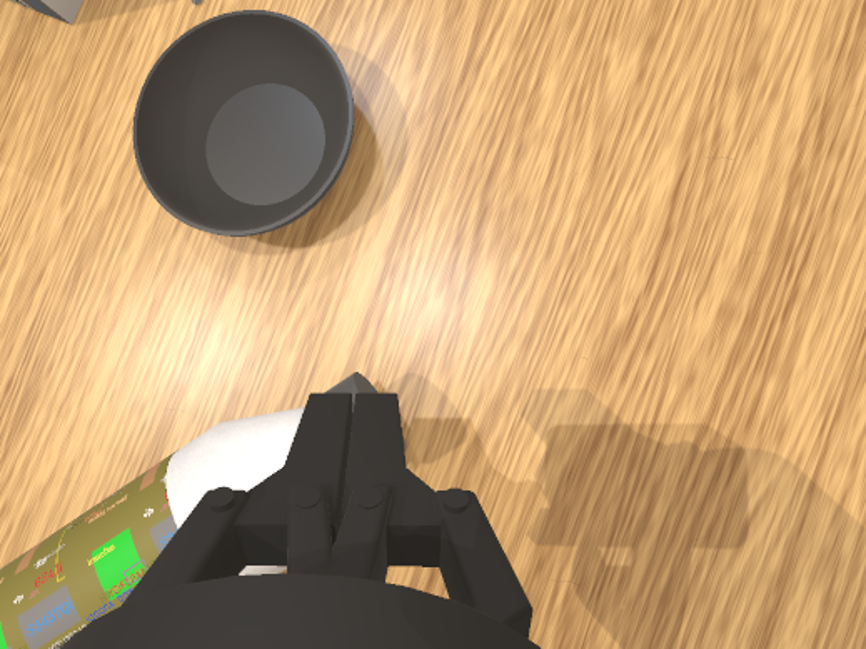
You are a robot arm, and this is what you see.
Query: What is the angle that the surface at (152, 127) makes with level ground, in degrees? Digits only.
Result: 69
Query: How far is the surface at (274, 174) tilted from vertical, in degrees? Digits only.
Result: 90
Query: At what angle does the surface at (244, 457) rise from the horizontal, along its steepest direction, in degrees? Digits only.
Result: 34
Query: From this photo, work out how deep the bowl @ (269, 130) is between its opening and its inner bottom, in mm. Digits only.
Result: 23
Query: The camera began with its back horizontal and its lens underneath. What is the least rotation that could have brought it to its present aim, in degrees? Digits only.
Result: 7
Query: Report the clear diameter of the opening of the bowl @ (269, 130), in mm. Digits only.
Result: 80
